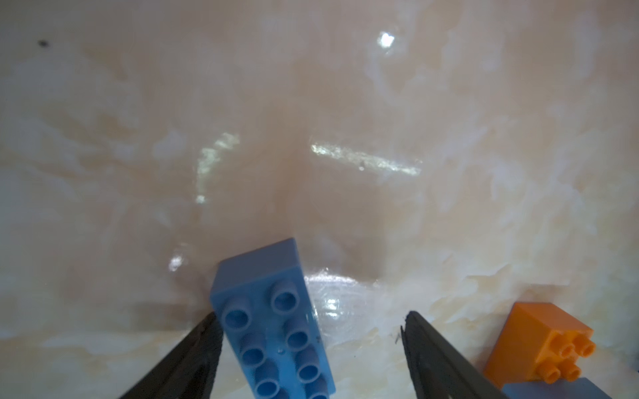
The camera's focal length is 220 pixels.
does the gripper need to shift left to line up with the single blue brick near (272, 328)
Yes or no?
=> Yes.
